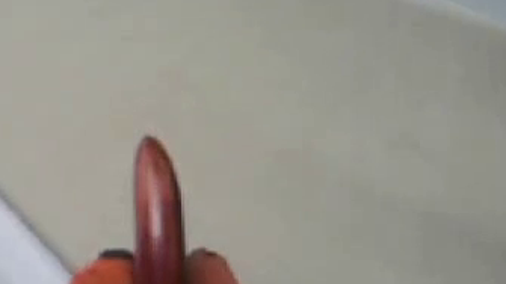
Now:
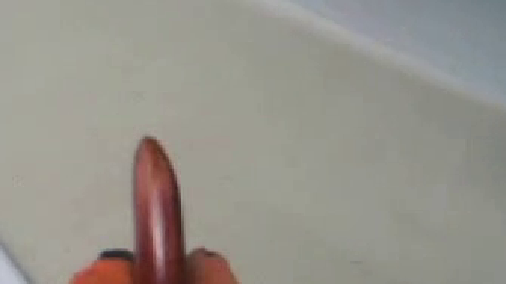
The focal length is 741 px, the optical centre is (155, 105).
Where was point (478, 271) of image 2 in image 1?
[481, 189]
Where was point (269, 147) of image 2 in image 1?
[265, 83]
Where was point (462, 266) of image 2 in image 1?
[466, 186]
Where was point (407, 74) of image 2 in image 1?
[400, 3]
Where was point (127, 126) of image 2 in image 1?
[121, 74]
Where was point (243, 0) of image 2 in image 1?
out of view
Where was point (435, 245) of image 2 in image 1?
[437, 167]
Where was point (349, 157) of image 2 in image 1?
[346, 88]
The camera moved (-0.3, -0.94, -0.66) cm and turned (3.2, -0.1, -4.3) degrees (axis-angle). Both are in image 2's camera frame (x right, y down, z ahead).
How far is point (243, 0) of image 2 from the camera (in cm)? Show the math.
Same point in image 1: out of view, so can't triangulate
Estimated depth ~ 78.6 cm
